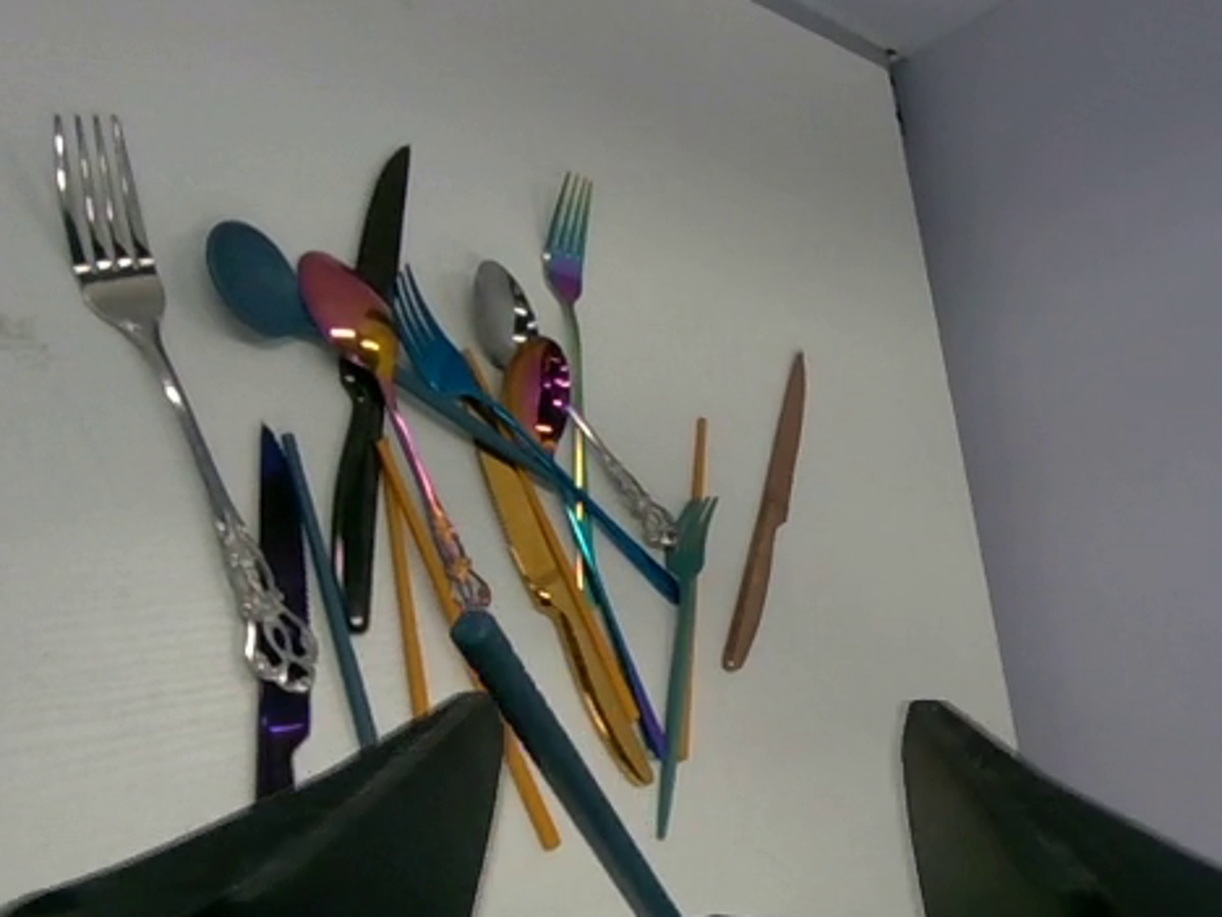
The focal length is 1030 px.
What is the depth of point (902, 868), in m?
0.641
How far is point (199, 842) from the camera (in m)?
0.091
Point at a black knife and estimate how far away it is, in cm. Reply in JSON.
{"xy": [379, 233], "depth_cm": 42.2}
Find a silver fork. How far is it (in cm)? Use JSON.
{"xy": [113, 265], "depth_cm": 34.4}
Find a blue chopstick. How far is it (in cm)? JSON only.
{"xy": [293, 455], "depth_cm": 37.9}
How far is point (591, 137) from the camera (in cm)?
52.7
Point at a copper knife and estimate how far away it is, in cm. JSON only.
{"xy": [787, 442], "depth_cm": 61.1}
